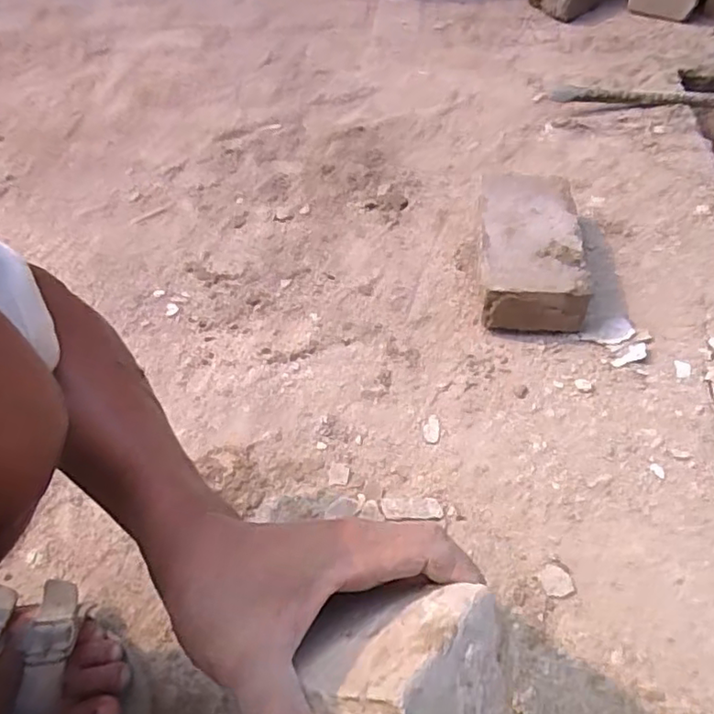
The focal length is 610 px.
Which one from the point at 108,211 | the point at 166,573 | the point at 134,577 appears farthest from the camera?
the point at 108,211

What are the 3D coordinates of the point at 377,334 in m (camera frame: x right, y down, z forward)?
(0.022, -0.024, 0.637)

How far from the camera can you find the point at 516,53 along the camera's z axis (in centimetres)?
103.0

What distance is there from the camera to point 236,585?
0.254 m

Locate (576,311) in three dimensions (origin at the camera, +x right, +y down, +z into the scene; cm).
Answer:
(21.5, -4.5, 58.4)

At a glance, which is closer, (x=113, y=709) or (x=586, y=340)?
(x=113, y=709)

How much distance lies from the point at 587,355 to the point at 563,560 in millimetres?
208

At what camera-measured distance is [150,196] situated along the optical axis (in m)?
0.861

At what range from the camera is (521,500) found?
50.6 centimetres

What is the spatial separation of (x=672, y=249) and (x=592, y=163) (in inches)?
7.72

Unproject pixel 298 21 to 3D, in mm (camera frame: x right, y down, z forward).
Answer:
(-113, -655, 1180)

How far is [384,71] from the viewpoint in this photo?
3.480 ft

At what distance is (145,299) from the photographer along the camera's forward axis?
716mm

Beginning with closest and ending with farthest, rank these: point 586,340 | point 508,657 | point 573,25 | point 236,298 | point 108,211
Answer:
point 508,657 → point 586,340 → point 236,298 → point 108,211 → point 573,25

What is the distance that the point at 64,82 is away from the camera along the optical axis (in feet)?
3.659

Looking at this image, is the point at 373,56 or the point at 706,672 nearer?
the point at 706,672

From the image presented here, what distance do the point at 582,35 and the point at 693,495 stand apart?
2.849 feet

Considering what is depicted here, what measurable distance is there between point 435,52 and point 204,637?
1.053 metres

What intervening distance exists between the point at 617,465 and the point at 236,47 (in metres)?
1.050

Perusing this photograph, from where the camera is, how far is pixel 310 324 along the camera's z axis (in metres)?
0.654

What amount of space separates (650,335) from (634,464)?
144mm

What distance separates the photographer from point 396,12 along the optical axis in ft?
3.856

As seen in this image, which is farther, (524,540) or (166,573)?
(524,540)
